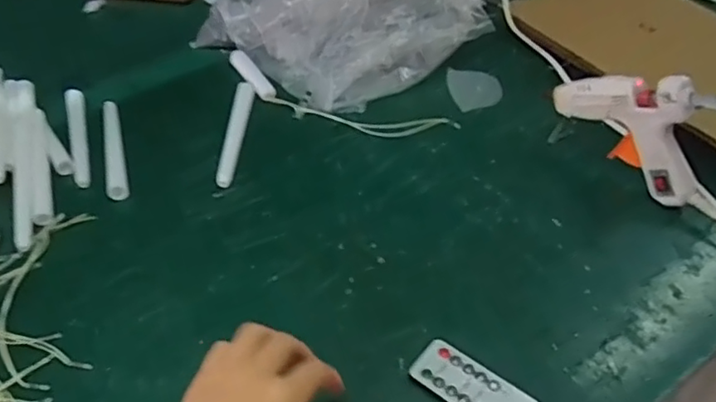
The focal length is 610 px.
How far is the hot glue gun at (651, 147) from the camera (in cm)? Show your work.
Endpoints: (558, 85), (688, 202)
Physical span ≈ 15.1 cm
Span in pixels = √((688 − 558)² + (202 − 85)²) = 175 px
Depth = focal length × physical span ÷ span in pixels = 610 × 15.1 ÷ 175 = 52.6 cm
